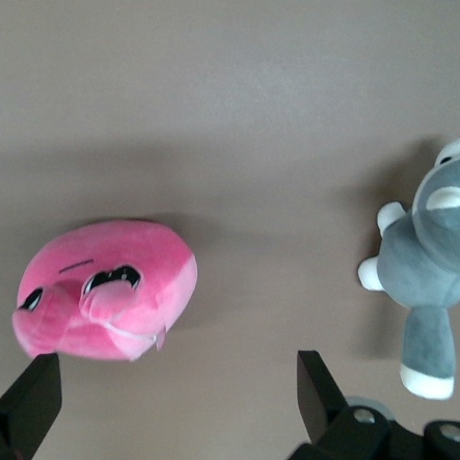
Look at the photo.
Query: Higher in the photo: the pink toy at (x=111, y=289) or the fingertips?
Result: the pink toy at (x=111, y=289)
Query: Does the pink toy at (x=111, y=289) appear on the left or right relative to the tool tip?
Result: left
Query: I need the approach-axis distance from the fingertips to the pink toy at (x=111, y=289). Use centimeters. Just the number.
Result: 14.7
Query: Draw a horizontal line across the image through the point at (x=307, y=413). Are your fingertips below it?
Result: no
